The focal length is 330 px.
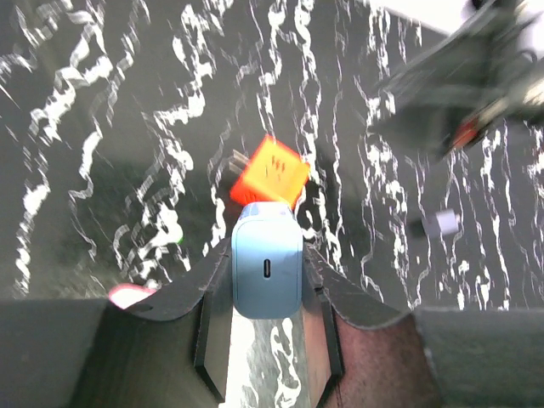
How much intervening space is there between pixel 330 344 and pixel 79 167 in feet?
1.104

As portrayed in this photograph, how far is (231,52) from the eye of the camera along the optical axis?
0.426 meters

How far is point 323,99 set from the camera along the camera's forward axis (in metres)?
0.456

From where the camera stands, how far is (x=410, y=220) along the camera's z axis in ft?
1.496

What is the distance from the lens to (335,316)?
0.243 ft

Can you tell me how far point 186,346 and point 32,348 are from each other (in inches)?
1.24

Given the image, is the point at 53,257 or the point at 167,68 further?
the point at 167,68

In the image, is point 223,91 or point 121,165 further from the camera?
point 223,91

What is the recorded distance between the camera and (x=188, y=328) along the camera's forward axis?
2.41 inches

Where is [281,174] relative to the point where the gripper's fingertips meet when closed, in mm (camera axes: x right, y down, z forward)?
(11, -52, 187)

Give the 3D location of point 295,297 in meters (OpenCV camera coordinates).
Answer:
(0.009, 0.036, 0.133)

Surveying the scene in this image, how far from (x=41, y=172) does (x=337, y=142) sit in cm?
34.2

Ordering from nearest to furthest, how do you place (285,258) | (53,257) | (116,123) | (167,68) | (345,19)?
(285,258)
(53,257)
(116,123)
(167,68)
(345,19)

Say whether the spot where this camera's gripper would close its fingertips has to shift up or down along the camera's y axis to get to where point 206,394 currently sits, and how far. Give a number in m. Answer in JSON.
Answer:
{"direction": "down", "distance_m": 0.027}

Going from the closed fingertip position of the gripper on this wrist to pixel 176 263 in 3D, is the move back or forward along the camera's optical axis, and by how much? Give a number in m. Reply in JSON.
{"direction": "forward", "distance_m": 0.191}

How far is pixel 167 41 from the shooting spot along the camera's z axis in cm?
40.0

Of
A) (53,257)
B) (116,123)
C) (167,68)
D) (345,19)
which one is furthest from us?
(345,19)

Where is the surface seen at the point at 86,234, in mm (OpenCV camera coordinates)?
(-181, 26, 319)

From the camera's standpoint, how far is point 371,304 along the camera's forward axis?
0.079 metres

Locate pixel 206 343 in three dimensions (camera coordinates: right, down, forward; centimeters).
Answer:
(-1.6, 3.2, 7.8)

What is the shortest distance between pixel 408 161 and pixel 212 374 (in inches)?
18.13

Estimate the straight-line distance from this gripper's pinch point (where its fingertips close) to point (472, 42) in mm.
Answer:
222

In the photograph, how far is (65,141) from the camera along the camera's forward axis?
13.10 inches

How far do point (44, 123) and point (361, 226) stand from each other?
0.374 metres

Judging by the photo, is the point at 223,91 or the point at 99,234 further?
the point at 223,91

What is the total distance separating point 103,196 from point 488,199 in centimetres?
54.3

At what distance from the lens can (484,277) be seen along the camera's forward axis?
0.475 meters
